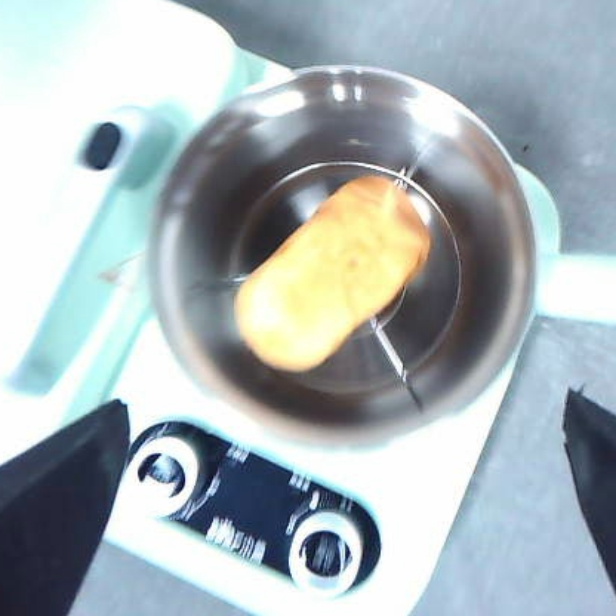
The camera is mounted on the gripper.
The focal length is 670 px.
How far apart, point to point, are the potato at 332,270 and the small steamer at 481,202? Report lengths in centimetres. roughly 6.5 centimetres
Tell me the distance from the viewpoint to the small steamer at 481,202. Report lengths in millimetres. I'd say 263 millimetres.
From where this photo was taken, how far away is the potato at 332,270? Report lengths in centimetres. 26.1 centimetres from the camera.
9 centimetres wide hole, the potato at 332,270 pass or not yes
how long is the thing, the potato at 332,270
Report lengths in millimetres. 88 millimetres.
